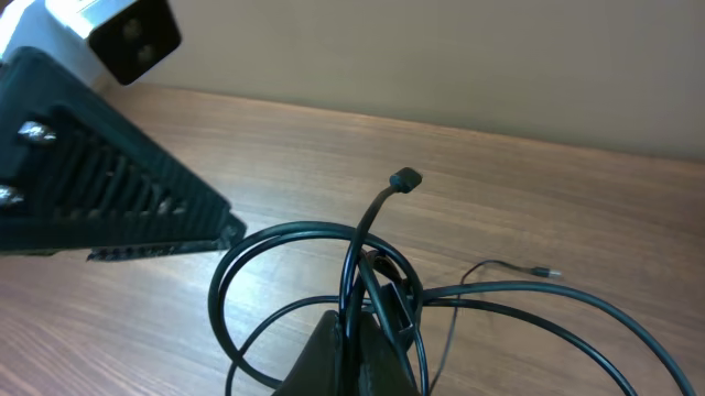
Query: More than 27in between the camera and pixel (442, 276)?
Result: No.
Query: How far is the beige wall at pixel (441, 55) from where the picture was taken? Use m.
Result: ~0.509m.
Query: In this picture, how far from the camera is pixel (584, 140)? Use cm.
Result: ~54.2cm.
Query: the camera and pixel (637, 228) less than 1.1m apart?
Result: Yes.
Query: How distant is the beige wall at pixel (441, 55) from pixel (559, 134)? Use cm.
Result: ~22.5cm.
